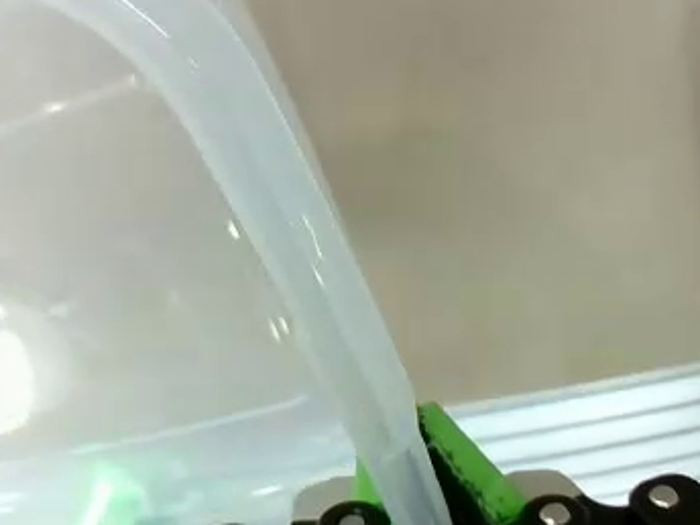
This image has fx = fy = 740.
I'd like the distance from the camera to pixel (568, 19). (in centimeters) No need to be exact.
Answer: About 22 cm from the camera.
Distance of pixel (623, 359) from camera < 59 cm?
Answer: yes
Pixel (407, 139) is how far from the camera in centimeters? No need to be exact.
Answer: 25 cm or so.
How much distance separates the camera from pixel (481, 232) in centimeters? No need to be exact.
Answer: Roughly 27 cm.
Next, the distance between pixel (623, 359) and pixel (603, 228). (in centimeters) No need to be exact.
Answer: 7 cm or so.
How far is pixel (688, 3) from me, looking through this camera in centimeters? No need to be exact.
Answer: Depth: 21 cm.
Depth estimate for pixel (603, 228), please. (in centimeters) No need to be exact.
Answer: Approximately 26 cm.
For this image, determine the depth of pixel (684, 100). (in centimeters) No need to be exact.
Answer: Roughly 23 cm from the viewpoint.
